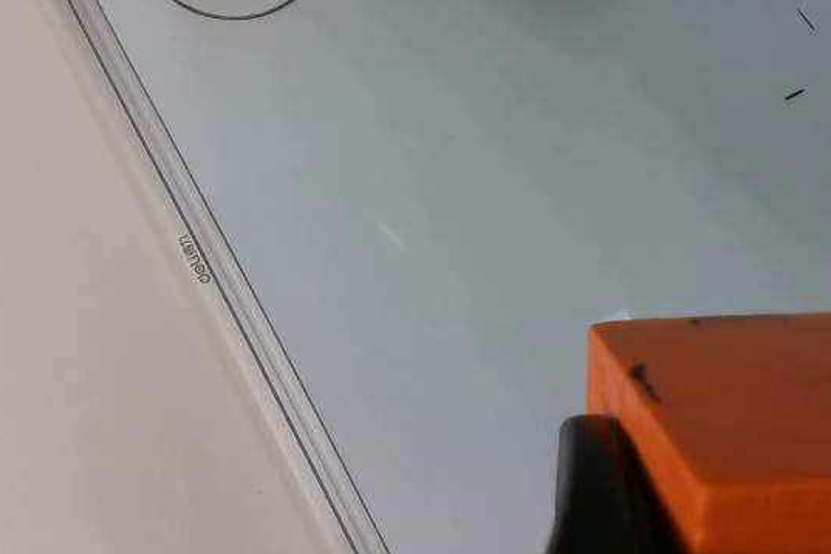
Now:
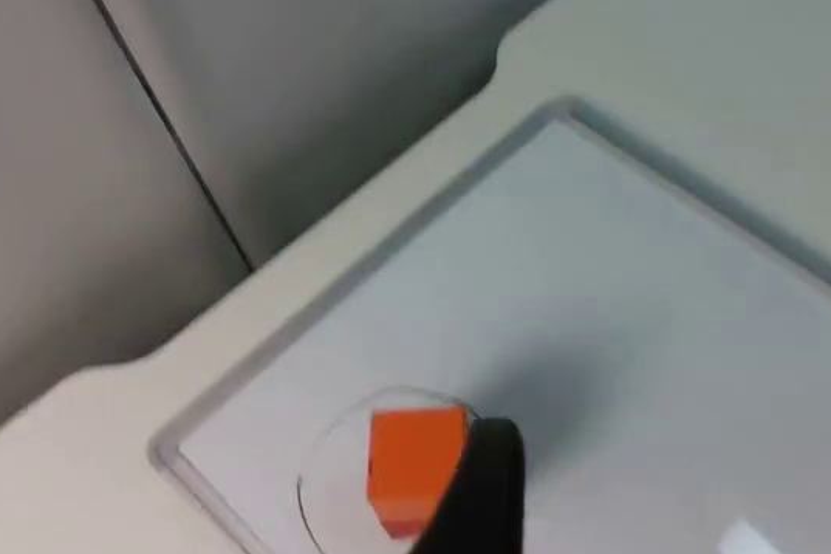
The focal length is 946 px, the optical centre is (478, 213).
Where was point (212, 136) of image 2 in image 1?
out of view
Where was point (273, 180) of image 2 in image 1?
out of view
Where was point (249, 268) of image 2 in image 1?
out of view
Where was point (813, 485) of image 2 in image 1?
[739, 29]
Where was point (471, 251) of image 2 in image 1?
out of view
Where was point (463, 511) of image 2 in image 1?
on the gripper
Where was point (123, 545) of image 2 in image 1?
out of view
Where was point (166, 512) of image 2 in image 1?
out of view
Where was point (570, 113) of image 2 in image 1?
out of view
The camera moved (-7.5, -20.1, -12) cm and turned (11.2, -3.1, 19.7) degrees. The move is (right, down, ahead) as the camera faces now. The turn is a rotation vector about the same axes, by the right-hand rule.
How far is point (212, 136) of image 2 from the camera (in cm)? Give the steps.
In image 1: out of view, so can't triangulate
Depth by eye ≈ 64.1 cm
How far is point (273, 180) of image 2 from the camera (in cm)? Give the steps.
In image 1: out of view, so can't triangulate
Depth by eye ≈ 72.1 cm
